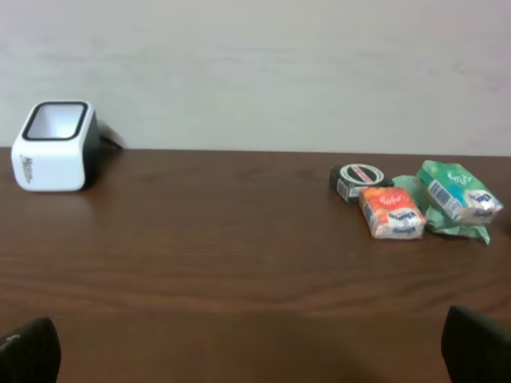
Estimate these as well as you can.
How much distance separates the camera from the orange box at (393,216) in millimetres? No need to be exact. Tell me briefly. -> 410 millimetres from the camera.
Would a 34 millimetres slot accommodate the orange box at (393,216) widthwise? Yes or no? -> No
